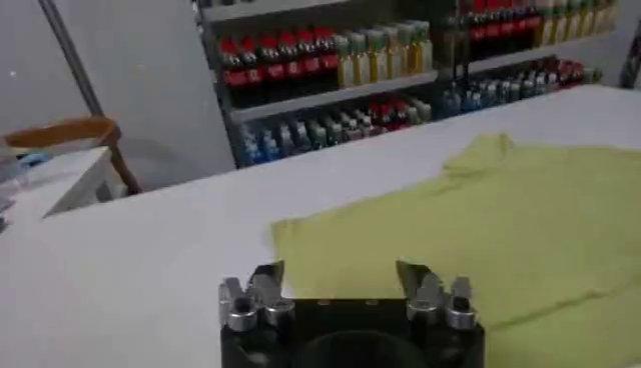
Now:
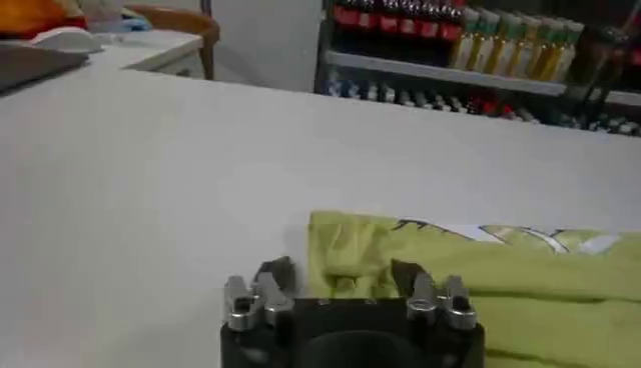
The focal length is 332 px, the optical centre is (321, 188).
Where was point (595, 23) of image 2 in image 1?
[436, 18]
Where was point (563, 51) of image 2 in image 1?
[423, 46]
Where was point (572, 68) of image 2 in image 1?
[434, 55]
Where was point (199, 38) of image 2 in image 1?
[105, 150]
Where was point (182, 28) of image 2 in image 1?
[78, 135]
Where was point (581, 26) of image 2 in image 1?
[427, 24]
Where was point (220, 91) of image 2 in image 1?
[154, 201]
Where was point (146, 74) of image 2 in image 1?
[74, 212]
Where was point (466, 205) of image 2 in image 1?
[397, 225]
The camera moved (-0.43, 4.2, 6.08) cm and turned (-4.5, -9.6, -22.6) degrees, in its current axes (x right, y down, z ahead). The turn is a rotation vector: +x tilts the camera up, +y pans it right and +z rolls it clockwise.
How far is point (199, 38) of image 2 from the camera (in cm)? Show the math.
Same point in image 1: (105, 150)
Lens distortion: small
Without the rotation = (105, 150) rotated by (4.5, 9.6, 22.6) degrees = (205, 63)
Disparity in y = 63 − 38 = 25 px
Pixels from centre = 63 − 188 = -125 px
Depth = (focal length × move down − pixels from centre × move ahead) ÷ disparity = (332 × 4.2 − (-125) × 6.08) ÷ 25 = (1394.4 − (-760)) ÷ 25 = 2154.4 ÷ 25 = 86.2 cm
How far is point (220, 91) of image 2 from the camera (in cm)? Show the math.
Same point in image 1: (154, 201)
Lens distortion: small
Without the rotation = (154, 201) rotated by (4.5, 9.6, 22.6) degrees = (229, 125)
Disparity in y = 125 − 91 = 34 px
Pixels from centre = 125 − 188 = -63 px
Depth = (focal length × move down − pixels from centre × move ahead) ÷ disparity = (332 × 4.2 − (-63) × 6.08) ÷ 34 = (1394.4 − (-383.04)) ÷ 34 = 1777.44 ÷ 34 = 52.3 cm
